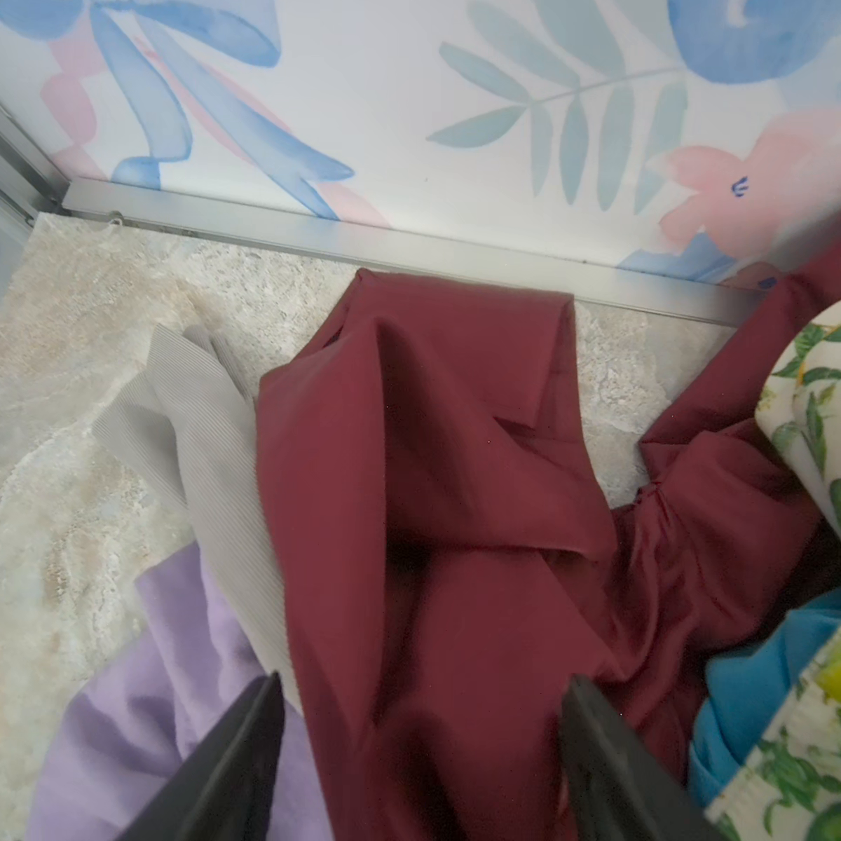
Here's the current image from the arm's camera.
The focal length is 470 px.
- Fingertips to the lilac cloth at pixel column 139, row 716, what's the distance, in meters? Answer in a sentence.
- The gap between the jaw tips and the lilac cloth at pixel column 139, row 716 is about 0.140m.
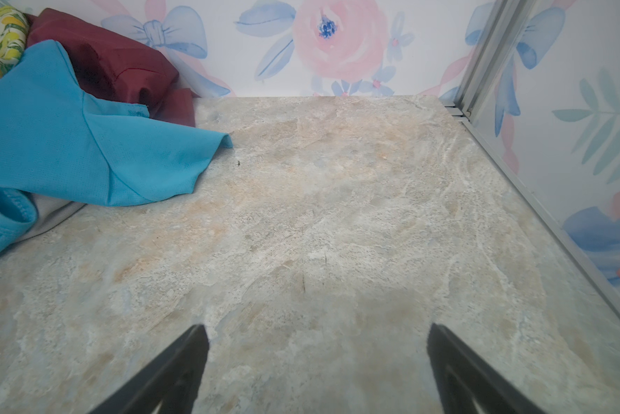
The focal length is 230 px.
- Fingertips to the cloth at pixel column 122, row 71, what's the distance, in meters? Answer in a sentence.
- The gap between the jaw tips and the cloth at pixel column 122, row 71 is about 0.363m.
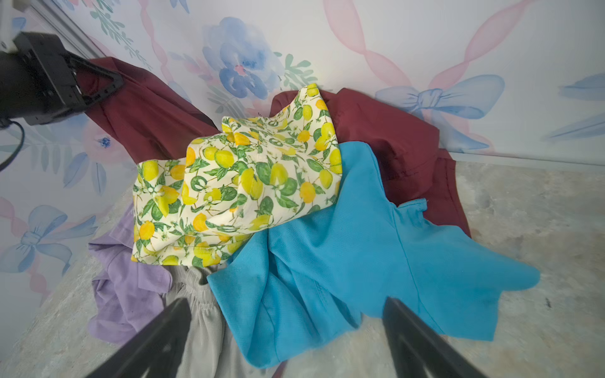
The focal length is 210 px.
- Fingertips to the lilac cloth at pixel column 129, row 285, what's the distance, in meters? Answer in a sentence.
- The gap between the jaw tips and the lilac cloth at pixel column 129, row 285 is about 0.369m.
